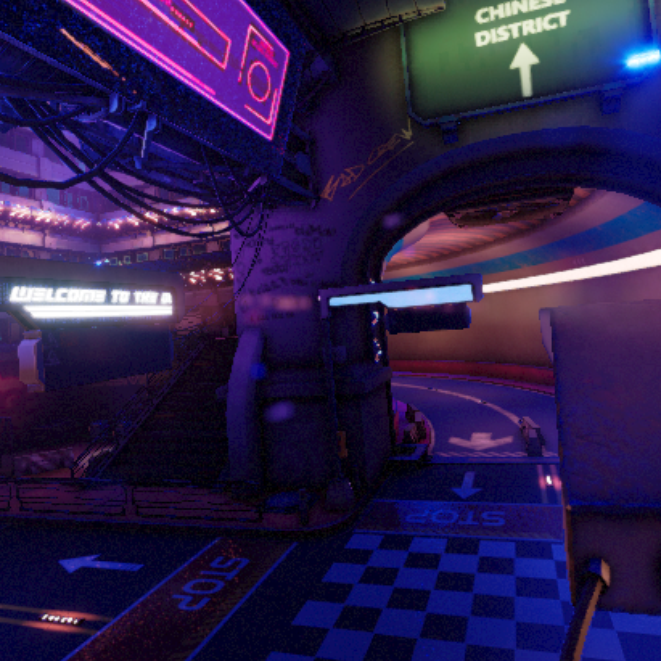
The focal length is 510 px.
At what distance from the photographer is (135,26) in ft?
30.8

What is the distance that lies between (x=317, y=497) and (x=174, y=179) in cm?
1162

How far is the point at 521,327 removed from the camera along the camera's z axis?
139 ft

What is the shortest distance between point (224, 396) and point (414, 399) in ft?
69.7

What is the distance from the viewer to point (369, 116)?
61.1 feet

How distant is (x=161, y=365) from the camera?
28.2ft

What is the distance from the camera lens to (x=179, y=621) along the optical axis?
39.1 ft

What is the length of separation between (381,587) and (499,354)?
36134 millimetres

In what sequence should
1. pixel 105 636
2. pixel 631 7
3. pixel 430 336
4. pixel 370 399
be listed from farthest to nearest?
pixel 430 336
pixel 370 399
pixel 631 7
pixel 105 636

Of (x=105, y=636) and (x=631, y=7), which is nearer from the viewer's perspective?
(x=105, y=636)

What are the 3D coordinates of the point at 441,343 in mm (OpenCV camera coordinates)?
(11502, 1198, 52723)

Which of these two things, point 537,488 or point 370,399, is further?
point 370,399

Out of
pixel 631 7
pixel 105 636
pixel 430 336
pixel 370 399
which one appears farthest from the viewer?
pixel 430 336

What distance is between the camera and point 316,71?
18.1m

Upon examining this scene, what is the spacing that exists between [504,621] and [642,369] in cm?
1167

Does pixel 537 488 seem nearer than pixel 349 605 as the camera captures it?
No

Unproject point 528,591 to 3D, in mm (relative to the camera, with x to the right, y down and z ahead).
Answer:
(4437, 5776, 11704)

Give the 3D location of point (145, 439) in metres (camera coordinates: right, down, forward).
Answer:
(-8.71, 5.11, 24.98)

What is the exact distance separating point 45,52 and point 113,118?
9.70 feet

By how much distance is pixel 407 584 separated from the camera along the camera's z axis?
41.0 feet

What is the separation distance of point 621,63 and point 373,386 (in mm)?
13437

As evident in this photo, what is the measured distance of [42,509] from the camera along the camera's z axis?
2025 centimetres

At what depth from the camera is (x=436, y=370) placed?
52835 mm
